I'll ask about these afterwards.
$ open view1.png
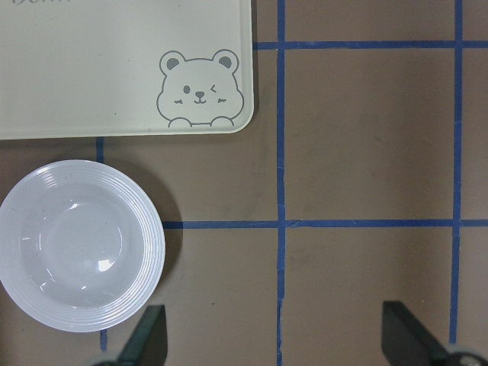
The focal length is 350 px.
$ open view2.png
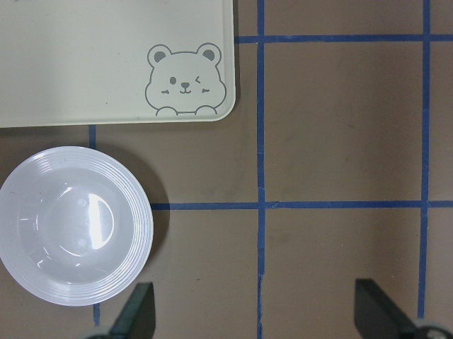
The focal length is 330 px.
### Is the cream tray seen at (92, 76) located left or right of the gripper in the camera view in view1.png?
Left.

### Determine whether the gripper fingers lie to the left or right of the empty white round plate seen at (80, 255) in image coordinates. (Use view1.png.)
Right.

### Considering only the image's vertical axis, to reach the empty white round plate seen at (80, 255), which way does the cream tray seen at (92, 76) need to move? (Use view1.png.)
Down.

